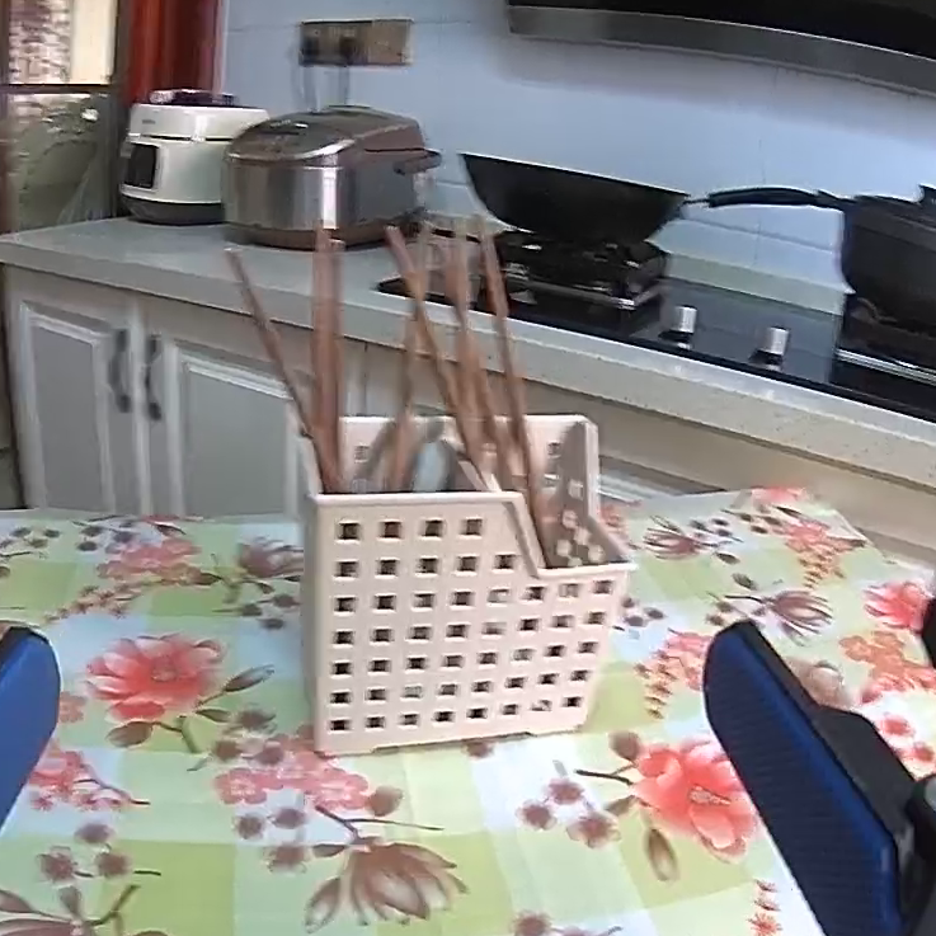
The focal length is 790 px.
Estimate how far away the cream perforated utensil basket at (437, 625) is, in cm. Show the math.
Real size ≈ 14.8 cm
Edge pixels: (303, 599), (632, 565)
Size in pixels = sqrt((632 - 303)^2 + (599 - 565)^2) = 331 px
Depth = focal length * real size / size in pixels = 790 * 14.8 / 331 = 35.3 cm
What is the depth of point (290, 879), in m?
0.288
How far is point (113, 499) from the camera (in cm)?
125.6
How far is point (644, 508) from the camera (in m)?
0.631
